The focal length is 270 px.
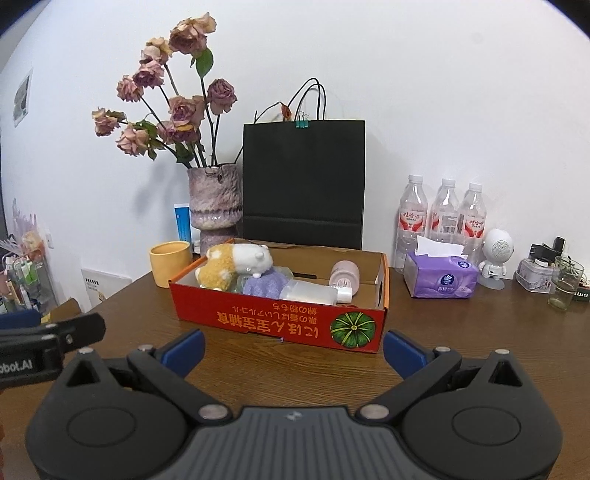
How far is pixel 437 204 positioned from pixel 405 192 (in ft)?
0.264

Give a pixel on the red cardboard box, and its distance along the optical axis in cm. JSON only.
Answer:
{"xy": [284, 320], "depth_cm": 37.0}

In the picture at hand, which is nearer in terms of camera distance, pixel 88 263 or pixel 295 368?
pixel 295 368

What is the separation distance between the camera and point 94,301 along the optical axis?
1110mm

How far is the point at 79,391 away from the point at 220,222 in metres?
0.593

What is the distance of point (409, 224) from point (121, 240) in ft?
3.212

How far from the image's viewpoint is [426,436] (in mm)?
45

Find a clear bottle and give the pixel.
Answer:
(313, 292)

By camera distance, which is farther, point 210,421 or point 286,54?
point 286,54

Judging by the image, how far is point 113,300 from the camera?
493mm

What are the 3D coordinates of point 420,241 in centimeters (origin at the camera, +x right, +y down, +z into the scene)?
(26.1, -5.3, 52.6)

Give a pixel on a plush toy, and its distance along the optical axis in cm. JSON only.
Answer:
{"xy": [236, 264], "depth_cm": 47.3}

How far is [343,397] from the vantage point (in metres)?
0.286

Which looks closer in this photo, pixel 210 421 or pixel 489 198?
pixel 210 421

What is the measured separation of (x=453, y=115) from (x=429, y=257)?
0.339 meters

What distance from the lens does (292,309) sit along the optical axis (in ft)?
1.175

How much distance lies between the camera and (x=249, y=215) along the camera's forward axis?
0.584 metres

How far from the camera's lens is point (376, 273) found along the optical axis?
54.5cm

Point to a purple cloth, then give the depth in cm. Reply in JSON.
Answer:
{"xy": [264, 285], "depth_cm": 46.5}

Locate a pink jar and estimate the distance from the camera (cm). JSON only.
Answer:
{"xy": [345, 273], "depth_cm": 48.6}

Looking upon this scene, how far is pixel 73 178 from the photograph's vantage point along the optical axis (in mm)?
886

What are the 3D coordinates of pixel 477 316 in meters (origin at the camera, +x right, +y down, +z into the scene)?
(0.337, 0.091, 0.419)
